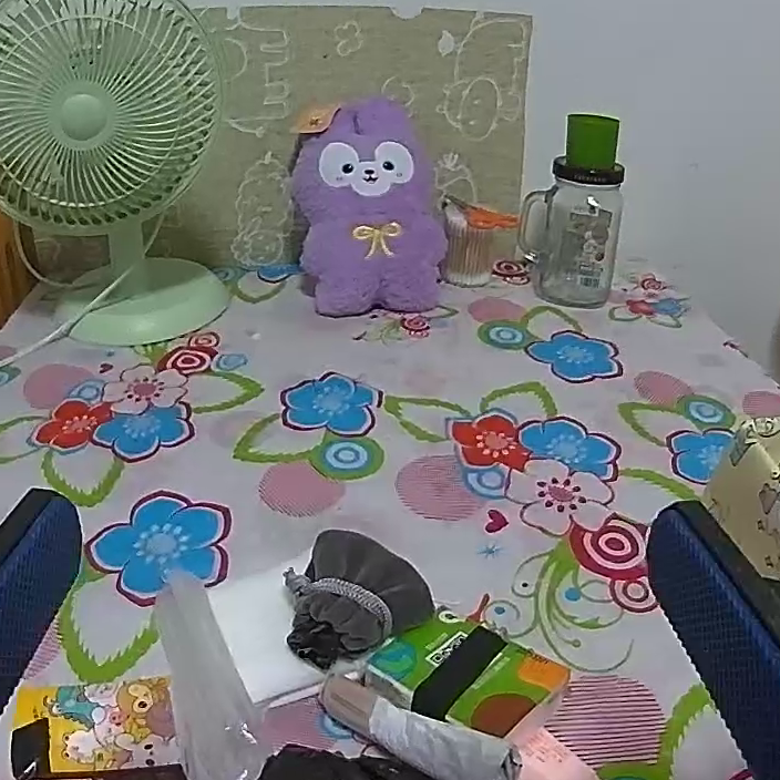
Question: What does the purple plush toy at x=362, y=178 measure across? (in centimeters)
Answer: About 12 centimeters

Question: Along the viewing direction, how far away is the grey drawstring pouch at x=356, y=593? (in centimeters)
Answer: About 27 centimeters

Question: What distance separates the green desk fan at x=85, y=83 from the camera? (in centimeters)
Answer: About 45 centimeters

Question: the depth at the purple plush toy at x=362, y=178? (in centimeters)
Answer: About 64 centimeters

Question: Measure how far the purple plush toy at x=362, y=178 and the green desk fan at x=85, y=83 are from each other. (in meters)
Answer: About 0.28 meters

